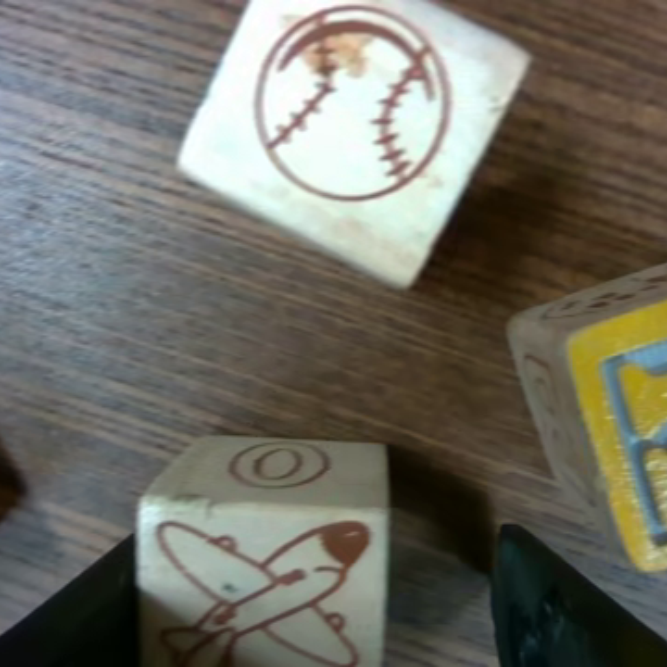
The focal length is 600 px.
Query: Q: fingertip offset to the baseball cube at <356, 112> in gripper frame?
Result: right 3 millimeters, up 66 millimeters and back 3 millimeters
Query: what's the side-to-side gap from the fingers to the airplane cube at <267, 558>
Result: left 7 millimeters
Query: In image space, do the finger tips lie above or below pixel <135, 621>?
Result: above
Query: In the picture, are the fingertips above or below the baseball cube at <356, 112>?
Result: below
